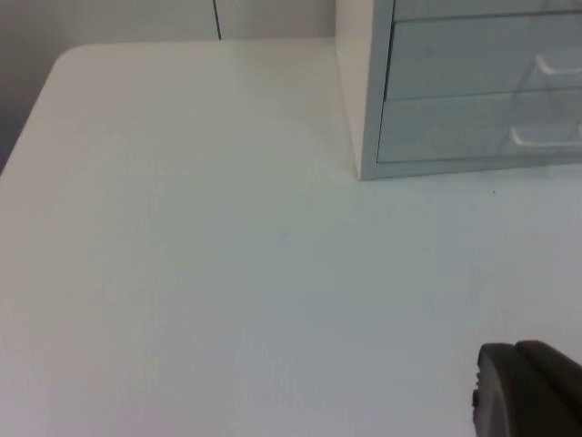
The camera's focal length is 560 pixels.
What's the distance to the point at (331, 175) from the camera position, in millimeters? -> It's about 584 millimeters away.
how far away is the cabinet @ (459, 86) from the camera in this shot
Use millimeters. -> Roughly 495 millimeters from the viewpoint.
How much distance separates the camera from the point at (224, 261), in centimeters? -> About 51.3 centimeters from the camera.
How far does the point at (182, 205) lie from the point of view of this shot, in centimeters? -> Looks like 56.2 centimeters.
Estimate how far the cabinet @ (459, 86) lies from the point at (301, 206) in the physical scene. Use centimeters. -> Around 18.3 centimeters.
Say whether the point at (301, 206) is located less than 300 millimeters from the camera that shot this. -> No
